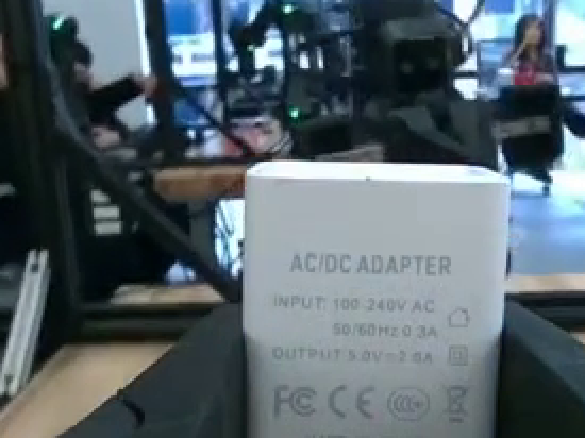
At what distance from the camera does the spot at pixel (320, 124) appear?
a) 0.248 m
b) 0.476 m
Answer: b)
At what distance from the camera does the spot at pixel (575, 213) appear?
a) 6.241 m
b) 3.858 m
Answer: b)
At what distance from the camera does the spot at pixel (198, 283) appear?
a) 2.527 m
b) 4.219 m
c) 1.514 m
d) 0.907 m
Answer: d)
